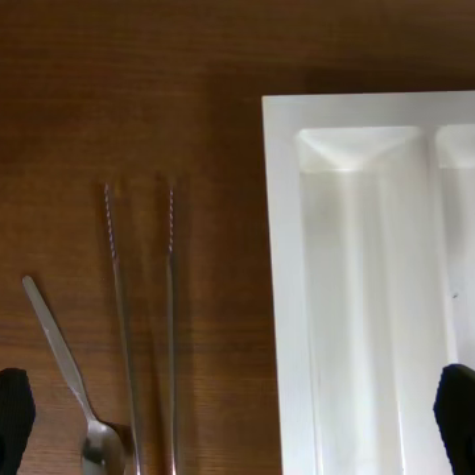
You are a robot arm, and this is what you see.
The thin utensil @ x=108, y=202: left or right of the hand?
left
Along the tool's pointing axis, how far past the tip is the thin utensil @ x=108, y=202 (cm)? No need to be exact.
19
